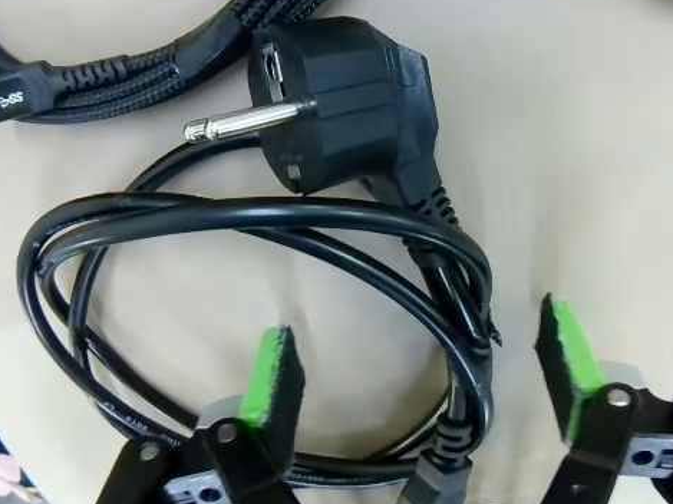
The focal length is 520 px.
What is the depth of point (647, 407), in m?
0.093
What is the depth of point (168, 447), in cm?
9.7
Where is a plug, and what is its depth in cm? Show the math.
Pixel: (342, 112)
Opposite edges: (316, 191), (350, 17)
Size in pixels = sqrt((350 - 316)^2 + (191 - 17)^2) = 177 px
Real size: about 3.8 cm
Distance from the camera = focal length * real size / size in pixels = 520 * 3.8 / 177 = 11.2 cm
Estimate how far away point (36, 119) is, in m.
0.133
